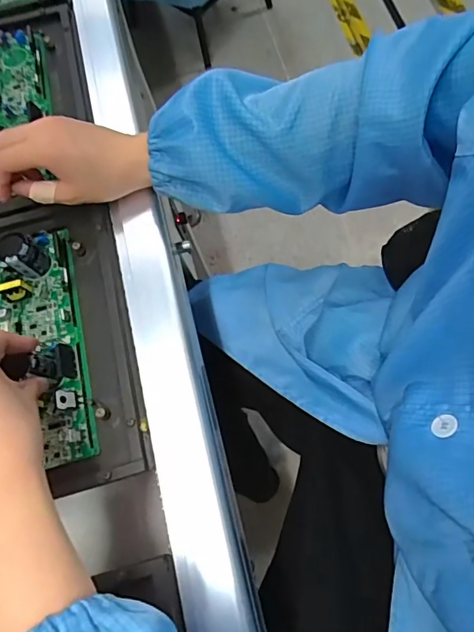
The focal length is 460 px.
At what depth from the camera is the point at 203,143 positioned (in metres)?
0.398

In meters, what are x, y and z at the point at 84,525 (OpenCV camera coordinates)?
(-0.144, 0.202, 0.475)

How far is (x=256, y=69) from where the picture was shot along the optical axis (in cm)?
153.8

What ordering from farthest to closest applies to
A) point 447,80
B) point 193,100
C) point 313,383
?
point 313,383, point 193,100, point 447,80

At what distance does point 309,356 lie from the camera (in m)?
0.539

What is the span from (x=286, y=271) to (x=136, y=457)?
35.8 cm

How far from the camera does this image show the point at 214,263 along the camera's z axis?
4.116 feet

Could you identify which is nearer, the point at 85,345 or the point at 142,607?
the point at 142,607

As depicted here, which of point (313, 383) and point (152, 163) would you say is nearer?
point (152, 163)

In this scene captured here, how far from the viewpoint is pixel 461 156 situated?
0.298 m

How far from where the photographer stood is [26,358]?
0.382m

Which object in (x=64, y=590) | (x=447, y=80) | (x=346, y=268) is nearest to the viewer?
(x=64, y=590)

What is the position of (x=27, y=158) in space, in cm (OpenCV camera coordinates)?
(-17.4, -13.5, 40.4)

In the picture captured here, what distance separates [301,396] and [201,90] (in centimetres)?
34.0

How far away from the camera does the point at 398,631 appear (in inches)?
17.32

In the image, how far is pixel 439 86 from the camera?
12.97 inches

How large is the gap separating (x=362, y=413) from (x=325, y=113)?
300mm

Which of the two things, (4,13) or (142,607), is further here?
(4,13)

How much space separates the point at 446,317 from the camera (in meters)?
0.328

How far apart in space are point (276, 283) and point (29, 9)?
0.442m

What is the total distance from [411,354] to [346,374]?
0.359 feet

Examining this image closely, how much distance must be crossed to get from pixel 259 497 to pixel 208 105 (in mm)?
865

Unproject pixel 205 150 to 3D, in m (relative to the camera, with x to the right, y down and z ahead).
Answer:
(-0.024, -0.145, 0.399)
